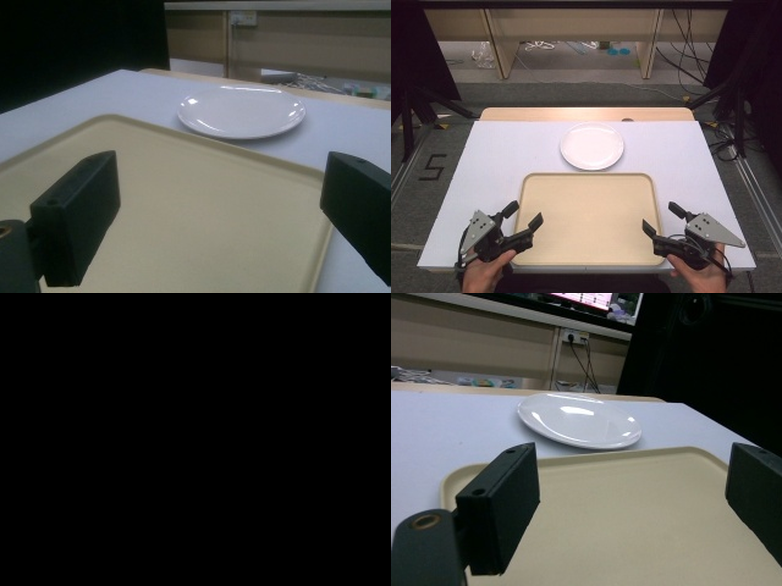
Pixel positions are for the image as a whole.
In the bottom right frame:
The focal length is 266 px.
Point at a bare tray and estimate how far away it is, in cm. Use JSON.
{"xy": [628, 513], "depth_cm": 27.8}
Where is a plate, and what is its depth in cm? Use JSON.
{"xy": [579, 420], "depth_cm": 45.4}
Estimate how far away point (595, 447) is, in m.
0.370
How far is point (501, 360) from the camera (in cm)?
147.4
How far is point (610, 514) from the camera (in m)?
0.269
